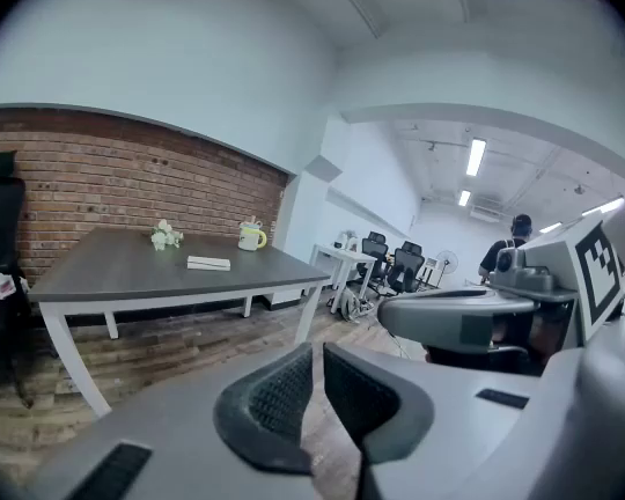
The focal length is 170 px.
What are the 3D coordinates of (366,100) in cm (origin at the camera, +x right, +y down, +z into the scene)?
(46.4, -132.6, 124.5)

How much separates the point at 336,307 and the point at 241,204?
159.5 centimetres

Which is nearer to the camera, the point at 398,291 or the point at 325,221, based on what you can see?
the point at 325,221

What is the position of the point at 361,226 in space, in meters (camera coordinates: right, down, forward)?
(0.877, -0.430, 3.048)

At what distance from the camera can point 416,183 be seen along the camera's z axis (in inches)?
177.93

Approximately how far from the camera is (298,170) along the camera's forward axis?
156.6 cm

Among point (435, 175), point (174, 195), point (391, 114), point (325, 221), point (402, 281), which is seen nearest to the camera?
point (174, 195)

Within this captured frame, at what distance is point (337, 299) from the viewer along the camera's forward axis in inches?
83.29

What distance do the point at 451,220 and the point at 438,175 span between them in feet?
6.271

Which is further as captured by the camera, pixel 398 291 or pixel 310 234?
pixel 398 291

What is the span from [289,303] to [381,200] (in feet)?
8.012

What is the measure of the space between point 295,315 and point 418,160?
13.696ft

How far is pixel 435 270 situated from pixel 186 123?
238.76 inches

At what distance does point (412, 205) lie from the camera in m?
4.703

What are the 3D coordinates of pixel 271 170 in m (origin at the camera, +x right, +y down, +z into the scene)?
(-0.374, -0.728, 1.512)

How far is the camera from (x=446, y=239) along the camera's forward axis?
487.2cm

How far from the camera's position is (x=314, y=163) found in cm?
150.9

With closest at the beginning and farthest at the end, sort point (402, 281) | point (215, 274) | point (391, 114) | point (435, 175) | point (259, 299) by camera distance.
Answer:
point (215, 274), point (391, 114), point (259, 299), point (402, 281), point (435, 175)

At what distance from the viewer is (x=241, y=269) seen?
2.362 ft

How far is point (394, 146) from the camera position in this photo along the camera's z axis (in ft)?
9.567

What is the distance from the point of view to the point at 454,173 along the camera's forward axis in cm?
334.2

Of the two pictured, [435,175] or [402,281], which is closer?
[402,281]

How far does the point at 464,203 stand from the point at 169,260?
6.007m
